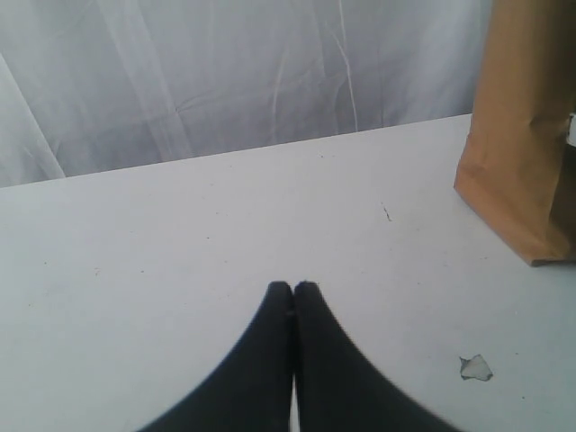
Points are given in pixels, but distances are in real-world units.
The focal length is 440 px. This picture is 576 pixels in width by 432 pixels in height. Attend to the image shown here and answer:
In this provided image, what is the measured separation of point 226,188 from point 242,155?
117 millimetres

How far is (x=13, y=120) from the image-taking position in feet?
2.472

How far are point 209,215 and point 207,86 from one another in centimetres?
28.1

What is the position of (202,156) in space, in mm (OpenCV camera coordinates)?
(-149, -71, 790)

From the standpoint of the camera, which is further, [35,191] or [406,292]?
[35,191]

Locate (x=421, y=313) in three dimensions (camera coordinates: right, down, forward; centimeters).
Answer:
(10.3, 8.9, 33.9)

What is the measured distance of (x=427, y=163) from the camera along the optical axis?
0.563 metres

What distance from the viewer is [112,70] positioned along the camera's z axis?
2.335 feet

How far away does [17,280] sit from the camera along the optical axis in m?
0.478

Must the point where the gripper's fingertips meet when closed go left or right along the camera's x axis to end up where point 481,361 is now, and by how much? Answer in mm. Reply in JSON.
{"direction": "right", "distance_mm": 126}

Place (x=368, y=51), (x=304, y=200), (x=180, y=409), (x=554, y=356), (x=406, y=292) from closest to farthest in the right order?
(x=180, y=409) < (x=554, y=356) < (x=406, y=292) < (x=304, y=200) < (x=368, y=51)

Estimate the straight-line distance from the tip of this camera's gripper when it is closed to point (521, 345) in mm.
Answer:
248

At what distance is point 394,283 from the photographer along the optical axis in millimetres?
375

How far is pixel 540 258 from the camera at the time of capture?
0.360 m

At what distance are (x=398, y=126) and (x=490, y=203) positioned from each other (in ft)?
1.023

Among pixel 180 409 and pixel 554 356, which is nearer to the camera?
pixel 180 409

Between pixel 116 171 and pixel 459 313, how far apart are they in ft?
1.887

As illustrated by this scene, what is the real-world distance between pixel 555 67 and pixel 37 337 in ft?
1.501

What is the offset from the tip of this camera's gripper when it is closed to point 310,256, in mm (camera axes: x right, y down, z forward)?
(22, 26, 309)

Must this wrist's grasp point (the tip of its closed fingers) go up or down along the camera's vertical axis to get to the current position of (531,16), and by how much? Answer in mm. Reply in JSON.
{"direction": "up", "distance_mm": 155}

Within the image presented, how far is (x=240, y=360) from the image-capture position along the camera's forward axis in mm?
79

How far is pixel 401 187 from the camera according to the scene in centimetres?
52.0

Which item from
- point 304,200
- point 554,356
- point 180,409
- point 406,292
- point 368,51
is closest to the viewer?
point 180,409

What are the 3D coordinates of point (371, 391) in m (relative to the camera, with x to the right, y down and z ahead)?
(0.013, 0.030, 0.069)

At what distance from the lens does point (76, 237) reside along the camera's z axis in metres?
0.545

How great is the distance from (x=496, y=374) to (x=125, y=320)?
29.2 cm

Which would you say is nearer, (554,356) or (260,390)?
(260,390)
